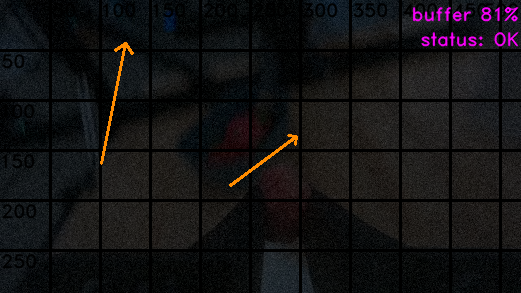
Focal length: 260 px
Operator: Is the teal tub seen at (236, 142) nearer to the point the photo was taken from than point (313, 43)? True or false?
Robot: true
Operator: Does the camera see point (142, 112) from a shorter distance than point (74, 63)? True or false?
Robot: false
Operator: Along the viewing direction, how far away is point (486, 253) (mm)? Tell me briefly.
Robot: 36 millimeters.
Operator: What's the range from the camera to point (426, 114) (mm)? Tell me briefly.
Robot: Around 373 millimeters.
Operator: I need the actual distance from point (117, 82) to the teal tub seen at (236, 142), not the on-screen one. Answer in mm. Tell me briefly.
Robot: approx 356 millimeters
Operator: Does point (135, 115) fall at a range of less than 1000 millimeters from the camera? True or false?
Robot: true
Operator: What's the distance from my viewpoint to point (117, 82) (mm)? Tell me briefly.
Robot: 547 millimeters, roughly.
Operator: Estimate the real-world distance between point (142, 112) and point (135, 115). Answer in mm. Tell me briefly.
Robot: They're about 16 millimeters apart.
